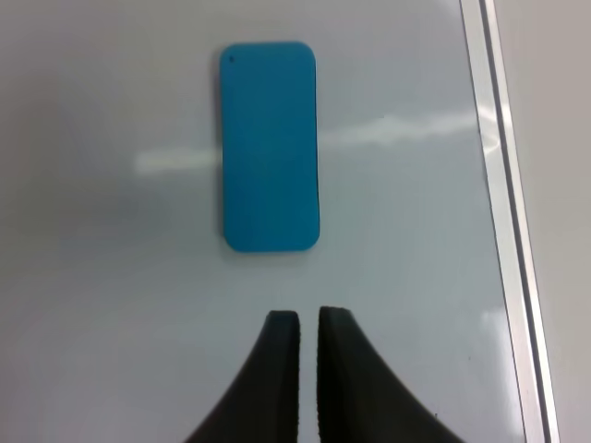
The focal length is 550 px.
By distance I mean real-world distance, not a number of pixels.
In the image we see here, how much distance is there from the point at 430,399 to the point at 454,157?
13.5cm

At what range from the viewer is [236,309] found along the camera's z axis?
0.312 meters

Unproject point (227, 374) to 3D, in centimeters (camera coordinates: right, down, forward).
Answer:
(-3.7, 8.3, 31.1)

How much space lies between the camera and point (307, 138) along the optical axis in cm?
30.8

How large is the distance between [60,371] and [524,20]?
0.325 metres

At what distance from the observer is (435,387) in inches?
12.16

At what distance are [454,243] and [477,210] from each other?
0.073ft

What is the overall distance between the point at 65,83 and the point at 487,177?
244 mm

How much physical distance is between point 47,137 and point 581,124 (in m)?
0.299

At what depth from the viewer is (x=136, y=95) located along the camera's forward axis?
31.7 centimetres

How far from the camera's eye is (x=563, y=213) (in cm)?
31.0

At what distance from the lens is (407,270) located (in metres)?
0.311

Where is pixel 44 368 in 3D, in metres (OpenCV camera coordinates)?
(-0.138, 0.080, 0.312)

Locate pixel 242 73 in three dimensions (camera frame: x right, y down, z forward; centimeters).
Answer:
(-2.8, -8.4, 31.1)

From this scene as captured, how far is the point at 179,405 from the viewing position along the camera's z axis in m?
0.311

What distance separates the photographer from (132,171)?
31.6 cm

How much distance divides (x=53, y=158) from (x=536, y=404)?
0.989 ft

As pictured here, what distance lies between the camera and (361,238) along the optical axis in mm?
312
